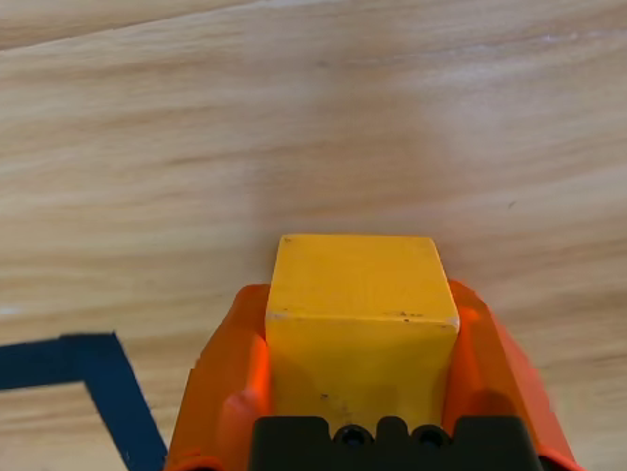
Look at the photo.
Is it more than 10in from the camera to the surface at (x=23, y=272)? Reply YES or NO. NO.
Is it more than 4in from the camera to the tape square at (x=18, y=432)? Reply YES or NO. YES.
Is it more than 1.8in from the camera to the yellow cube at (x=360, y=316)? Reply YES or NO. YES.
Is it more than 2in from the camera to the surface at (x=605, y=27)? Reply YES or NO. YES.
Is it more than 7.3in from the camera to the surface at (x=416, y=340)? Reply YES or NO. NO.
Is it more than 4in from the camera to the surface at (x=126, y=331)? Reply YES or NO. YES.
